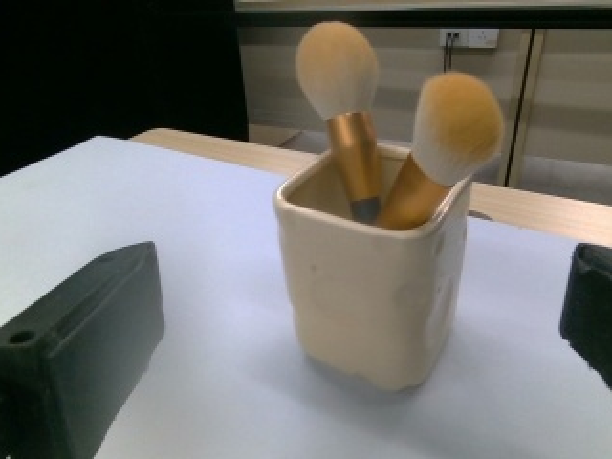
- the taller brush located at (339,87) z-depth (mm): 209
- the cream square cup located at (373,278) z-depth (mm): 179
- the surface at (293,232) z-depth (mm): 194
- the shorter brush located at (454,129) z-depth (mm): 132
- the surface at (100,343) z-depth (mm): 69
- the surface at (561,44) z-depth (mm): 1138
